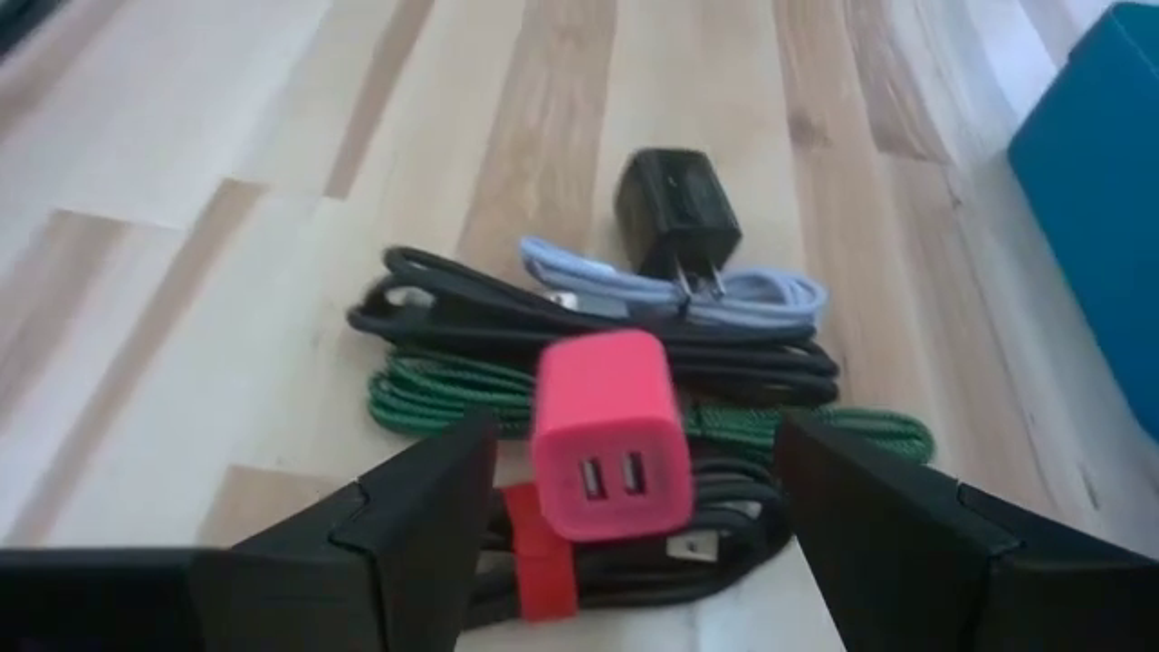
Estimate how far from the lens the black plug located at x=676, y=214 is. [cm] 19.4
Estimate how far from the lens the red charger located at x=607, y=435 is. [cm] 12.3
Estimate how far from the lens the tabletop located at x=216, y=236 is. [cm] 19.9
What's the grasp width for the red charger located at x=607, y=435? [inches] 1.3
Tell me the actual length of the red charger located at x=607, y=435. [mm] 49
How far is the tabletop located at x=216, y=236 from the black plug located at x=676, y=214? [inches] 6.1
